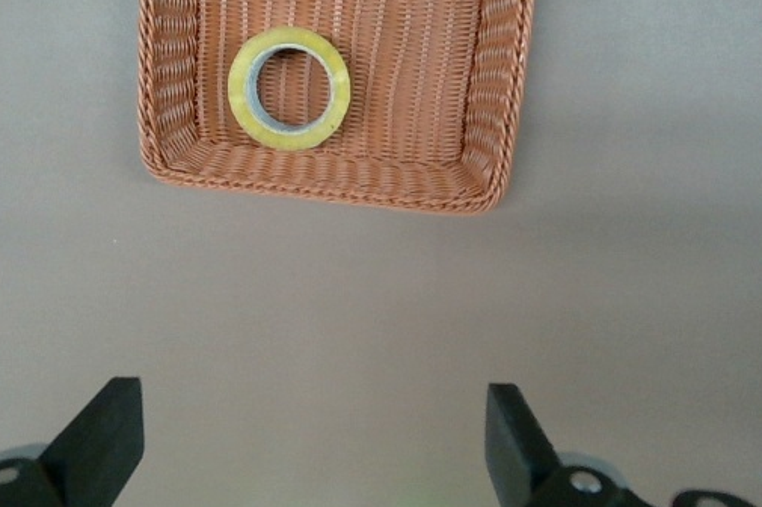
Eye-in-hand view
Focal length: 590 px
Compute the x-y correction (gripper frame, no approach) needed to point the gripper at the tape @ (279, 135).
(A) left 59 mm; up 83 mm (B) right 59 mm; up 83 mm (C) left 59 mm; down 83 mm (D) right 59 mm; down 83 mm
A
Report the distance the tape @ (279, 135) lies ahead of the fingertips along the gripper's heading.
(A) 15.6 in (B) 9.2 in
A
